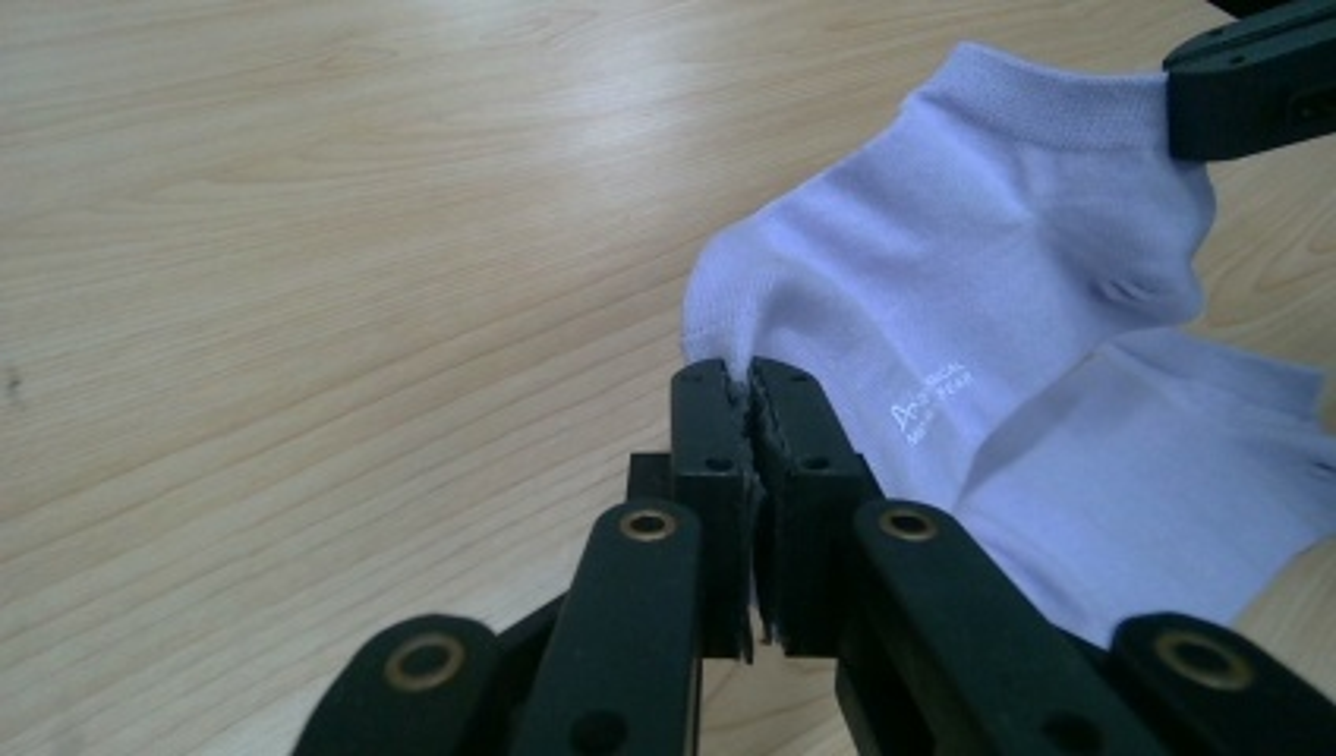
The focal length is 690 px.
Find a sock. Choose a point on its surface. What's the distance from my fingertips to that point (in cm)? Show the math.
Where the fingertips would meet: at (726, 423), depth ≈ 11.4 cm
Sock: at (984, 244), depth ≈ 16.7 cm
Forward = object depth − fingertip depth = 16.7 − 11.4 = 5.3 cm
Right of the fingertips ≈ 6.8 cm
Down from the fingertips ≈ -4.1 cm
Total distance = √(forward² + right² + down²) = √(5.3² + 6.8² + (-4.1)²) = 9.5 cm
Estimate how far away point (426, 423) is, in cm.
19.6
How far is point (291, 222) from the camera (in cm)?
23.0
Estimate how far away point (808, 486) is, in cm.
7.7
